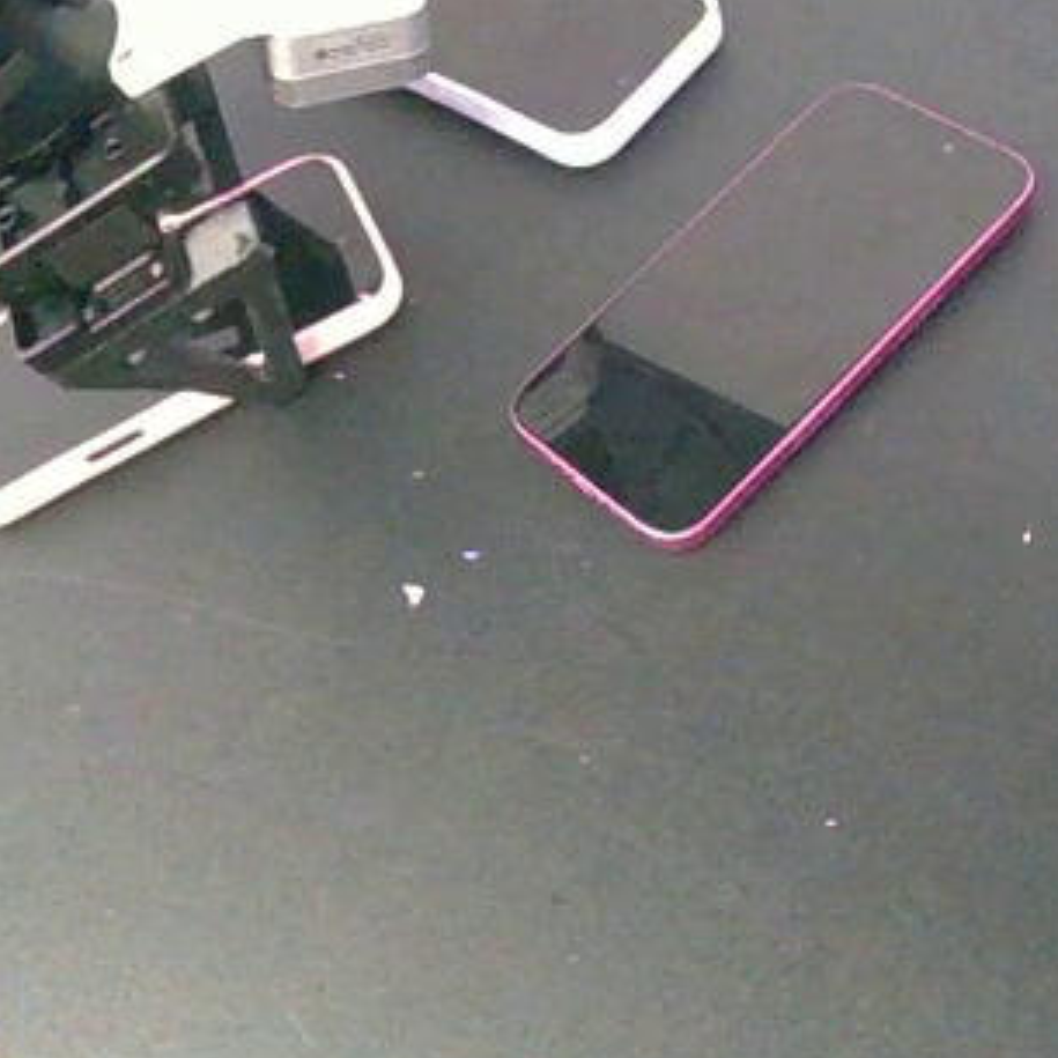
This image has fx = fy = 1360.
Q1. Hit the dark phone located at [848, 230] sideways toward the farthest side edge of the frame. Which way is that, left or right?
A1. left

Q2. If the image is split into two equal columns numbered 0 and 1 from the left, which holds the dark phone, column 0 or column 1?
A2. column 1

